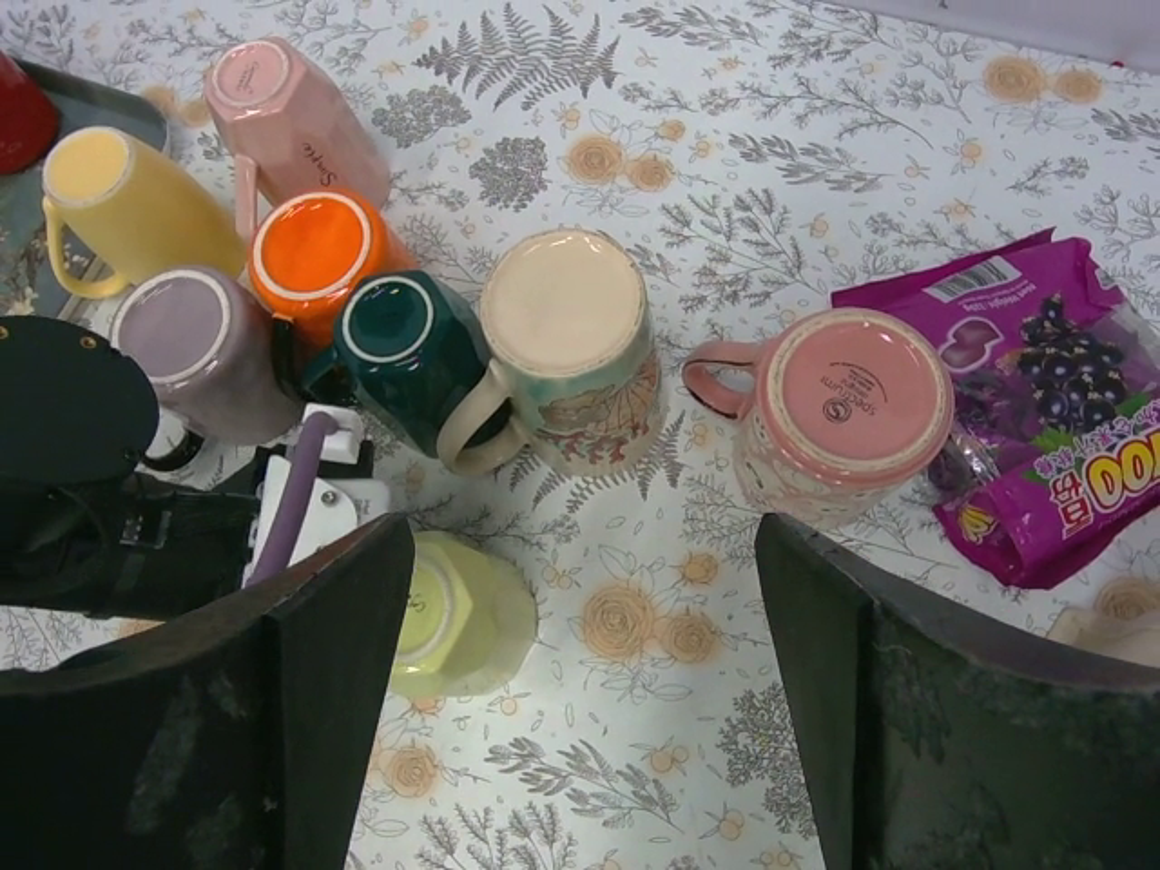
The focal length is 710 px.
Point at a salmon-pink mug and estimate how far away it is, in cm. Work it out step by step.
Location: (843, 415)
Edge pixels: (789, 328), (880, 497)
Apparent size = sqrt((880 - 789)^2 + (497 - 328)^2) = 192 px
Actual size: about 8.5 cm
Distance from the camera = focal length * actual size / apparent size = 710 * 8.5 / 192 = 31.4 cm
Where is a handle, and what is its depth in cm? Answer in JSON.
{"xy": [111, 285], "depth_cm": 49.0}
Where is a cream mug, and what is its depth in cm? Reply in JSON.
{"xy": [131, 203], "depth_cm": 41.3}
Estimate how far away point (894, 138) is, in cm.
47.8
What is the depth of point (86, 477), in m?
0.204
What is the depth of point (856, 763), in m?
0.096
